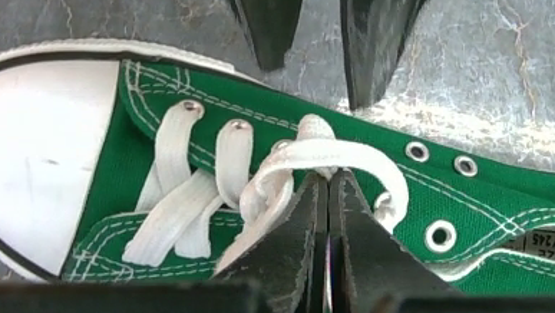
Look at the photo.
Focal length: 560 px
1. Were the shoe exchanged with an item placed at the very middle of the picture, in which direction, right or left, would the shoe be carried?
Right
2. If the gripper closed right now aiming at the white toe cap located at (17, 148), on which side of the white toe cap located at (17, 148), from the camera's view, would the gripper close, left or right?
Right
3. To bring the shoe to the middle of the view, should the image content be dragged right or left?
Right
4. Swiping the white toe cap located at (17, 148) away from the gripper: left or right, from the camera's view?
Left
